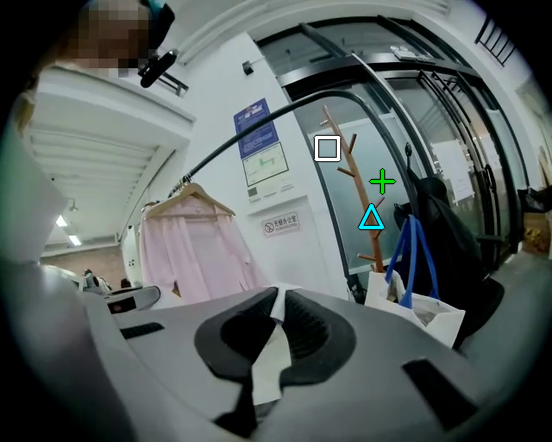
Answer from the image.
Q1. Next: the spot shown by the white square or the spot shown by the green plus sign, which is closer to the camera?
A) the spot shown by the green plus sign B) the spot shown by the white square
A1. A

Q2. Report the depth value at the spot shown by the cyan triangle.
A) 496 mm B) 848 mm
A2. A

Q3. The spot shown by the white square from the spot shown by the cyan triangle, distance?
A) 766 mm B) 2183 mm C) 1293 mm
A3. A

